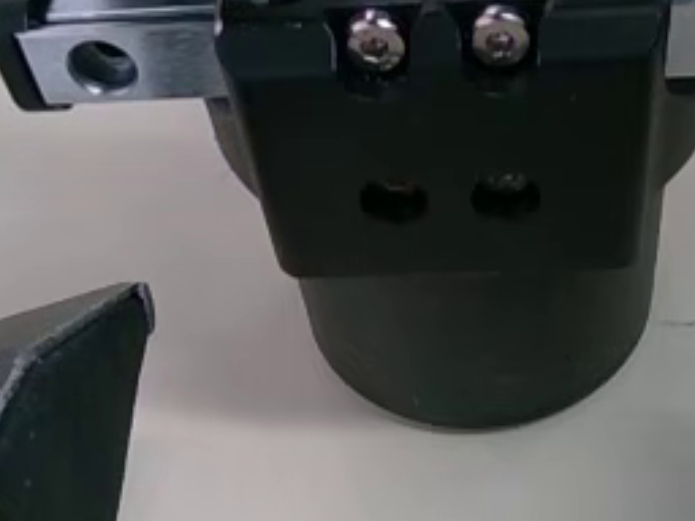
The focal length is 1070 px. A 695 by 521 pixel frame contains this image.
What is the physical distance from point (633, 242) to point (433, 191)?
0.064ft

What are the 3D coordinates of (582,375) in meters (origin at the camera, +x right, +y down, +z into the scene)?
(0.028, 0.014, 0.126)

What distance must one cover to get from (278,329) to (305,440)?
0.017 m

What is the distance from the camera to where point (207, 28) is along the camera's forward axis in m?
0.092

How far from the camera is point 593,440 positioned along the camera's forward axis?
12.9 cm

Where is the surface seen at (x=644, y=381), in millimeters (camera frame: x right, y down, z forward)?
(38, 15, 133)

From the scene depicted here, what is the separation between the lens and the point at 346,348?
0.126m

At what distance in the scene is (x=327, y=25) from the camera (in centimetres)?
8.3

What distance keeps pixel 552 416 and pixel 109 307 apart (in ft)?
0.209

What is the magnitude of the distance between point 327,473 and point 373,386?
12mm

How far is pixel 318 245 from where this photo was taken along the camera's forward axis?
100 mm

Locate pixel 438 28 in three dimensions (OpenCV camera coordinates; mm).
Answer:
(7, -18, 81)

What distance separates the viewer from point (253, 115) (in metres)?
0.088

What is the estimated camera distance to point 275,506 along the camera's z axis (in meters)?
0.129

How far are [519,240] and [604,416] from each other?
4.3cm

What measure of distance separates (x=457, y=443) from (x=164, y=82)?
5.9 centimetres

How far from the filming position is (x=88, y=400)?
8.5cm

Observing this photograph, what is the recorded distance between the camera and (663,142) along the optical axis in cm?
9.5
